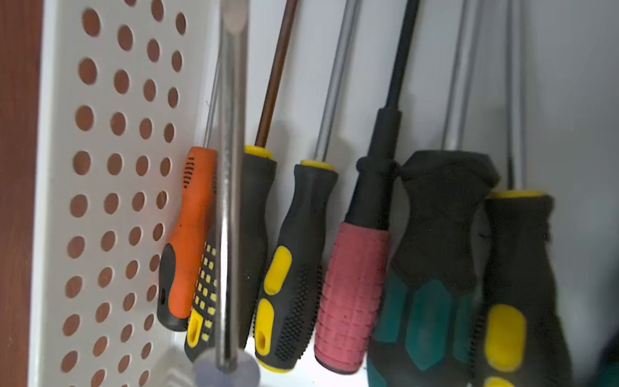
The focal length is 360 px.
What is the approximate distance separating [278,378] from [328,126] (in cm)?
11.3

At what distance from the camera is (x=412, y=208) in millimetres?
135

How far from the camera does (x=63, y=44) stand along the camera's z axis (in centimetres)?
10.7

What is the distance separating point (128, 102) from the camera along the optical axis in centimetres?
13.5

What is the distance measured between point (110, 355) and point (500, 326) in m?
0.152

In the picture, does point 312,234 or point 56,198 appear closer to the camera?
point 56,198

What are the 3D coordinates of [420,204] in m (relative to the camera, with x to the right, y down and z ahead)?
(0.035, 0.004, 0.134)

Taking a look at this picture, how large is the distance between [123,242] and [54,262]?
3.3 cm

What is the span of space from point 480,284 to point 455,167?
1.53 inches

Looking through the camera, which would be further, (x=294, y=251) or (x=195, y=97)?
(x=195, y=97)

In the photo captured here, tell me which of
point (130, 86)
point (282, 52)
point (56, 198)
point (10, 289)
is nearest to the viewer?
point (56, 198)

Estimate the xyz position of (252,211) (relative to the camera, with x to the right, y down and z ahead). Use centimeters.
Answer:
(-2.5, 0.7, 15.3)

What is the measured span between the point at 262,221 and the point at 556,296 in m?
0.101

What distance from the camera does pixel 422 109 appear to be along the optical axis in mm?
153

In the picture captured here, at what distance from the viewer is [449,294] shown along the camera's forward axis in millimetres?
129

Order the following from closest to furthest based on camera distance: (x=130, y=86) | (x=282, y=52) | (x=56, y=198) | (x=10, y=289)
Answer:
(x=56, y=198)
(x=130, y=86)
(x=282, y=52)
(x=10, y=289)

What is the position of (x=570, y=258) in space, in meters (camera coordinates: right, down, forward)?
(0.084, 0.021, 0.143)

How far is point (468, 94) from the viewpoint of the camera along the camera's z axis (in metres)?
0.145

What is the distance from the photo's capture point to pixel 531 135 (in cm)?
14.5

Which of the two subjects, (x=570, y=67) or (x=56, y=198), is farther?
(x=570, y=67)

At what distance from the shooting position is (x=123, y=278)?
0.147m

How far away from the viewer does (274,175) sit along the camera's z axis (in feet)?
0.525

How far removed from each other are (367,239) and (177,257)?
83 mm
